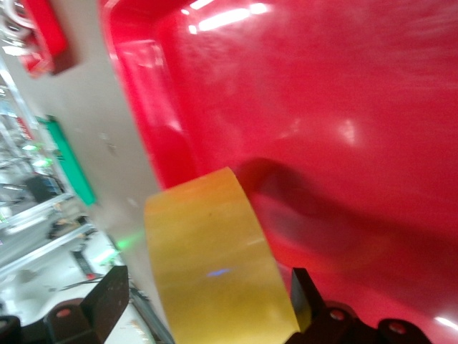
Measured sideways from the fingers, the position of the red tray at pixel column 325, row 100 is 5 centimetres right.
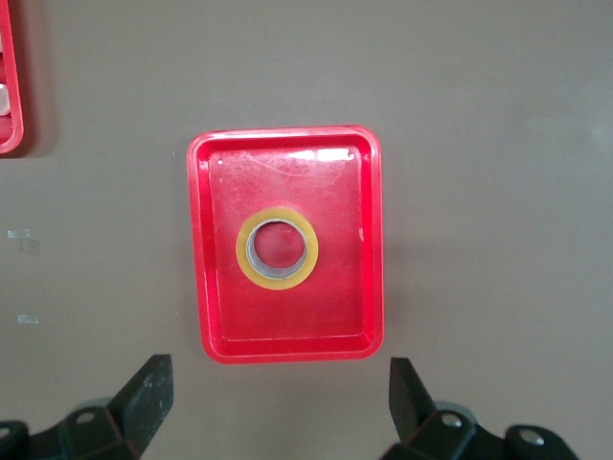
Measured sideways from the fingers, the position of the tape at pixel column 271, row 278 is 4 centimetres left.
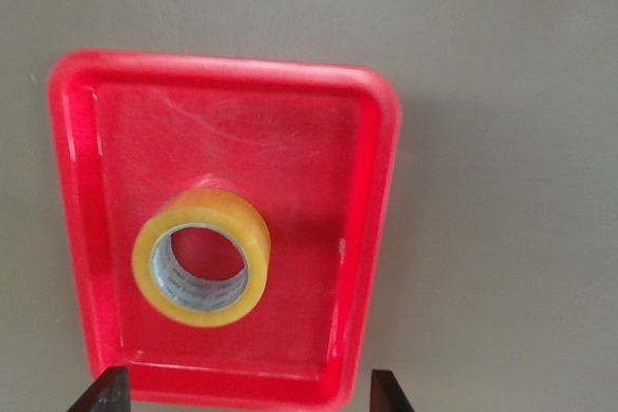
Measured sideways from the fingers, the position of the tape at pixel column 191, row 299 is 7 centimetres left.
